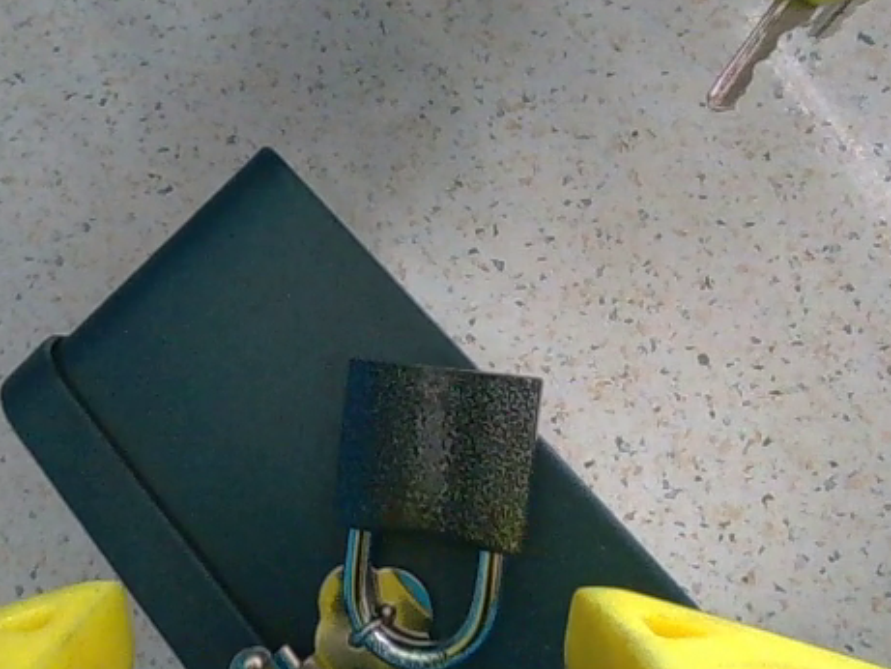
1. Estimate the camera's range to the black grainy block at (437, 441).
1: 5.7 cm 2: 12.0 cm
2: 12.0 cm
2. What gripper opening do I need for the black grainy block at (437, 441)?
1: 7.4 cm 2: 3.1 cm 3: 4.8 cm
2: 3.1 cm
